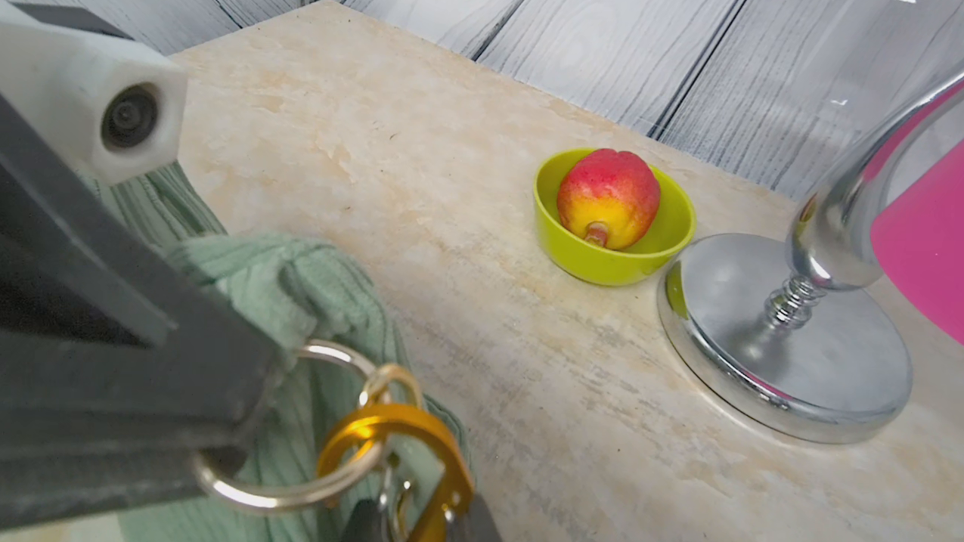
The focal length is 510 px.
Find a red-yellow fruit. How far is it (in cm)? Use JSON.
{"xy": [611, 188], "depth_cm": 33.3}
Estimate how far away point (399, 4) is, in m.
0.620
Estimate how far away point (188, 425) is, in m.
0.065
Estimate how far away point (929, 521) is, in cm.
26.4
